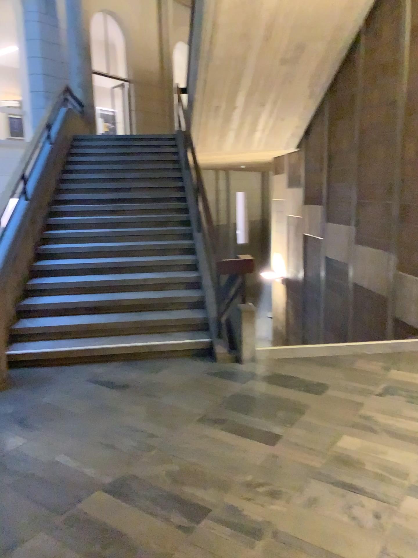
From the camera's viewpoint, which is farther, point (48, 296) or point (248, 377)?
point (48, 296)

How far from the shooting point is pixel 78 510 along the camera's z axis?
227cm

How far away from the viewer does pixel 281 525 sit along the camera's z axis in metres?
2.14

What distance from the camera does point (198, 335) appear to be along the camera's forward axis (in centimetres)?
457

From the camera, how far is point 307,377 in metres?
3.80

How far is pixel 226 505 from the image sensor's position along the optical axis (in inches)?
89.8

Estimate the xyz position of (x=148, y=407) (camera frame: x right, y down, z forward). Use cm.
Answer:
(-43, 97, 334)

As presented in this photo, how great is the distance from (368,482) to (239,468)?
680 millimetres

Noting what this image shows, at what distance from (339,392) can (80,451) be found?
191cm

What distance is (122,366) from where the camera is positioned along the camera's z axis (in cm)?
416

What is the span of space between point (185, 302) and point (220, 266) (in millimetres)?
949

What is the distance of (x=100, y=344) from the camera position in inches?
172

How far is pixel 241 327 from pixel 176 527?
219cm

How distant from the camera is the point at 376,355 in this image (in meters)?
4.27

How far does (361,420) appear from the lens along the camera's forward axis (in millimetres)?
3061

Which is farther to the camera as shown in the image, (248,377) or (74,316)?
(74,316)

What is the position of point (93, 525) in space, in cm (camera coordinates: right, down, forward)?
(-54, 118, 217)

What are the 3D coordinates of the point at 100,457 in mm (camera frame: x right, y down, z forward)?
(-633, 1083, 2717)

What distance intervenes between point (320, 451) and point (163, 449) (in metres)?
0.93

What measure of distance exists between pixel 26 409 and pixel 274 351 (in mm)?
2277
